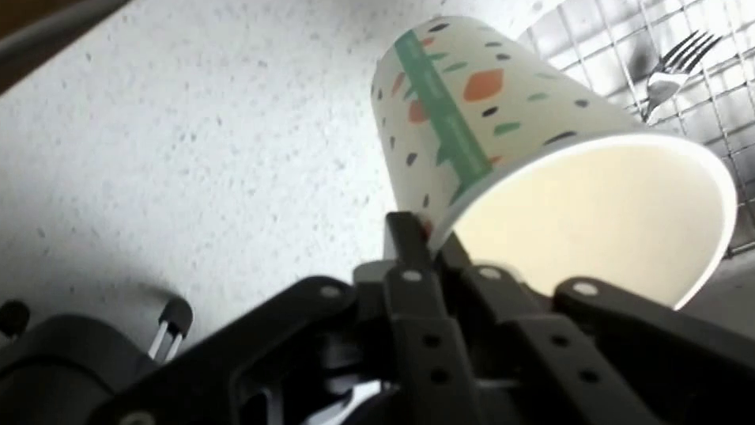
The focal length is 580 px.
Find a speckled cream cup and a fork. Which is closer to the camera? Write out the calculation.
Speckled cream cup: pixel (569, 193), depth ≈ 19.4 cm
Fork: pixel (678, 62), depth ≈ 46.9 cm
Depths: 19.4 < 46.9
Answer: speckled cream cup
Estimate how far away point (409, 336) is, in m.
0.099
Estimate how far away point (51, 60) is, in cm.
28.6
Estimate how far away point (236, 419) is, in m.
0.088
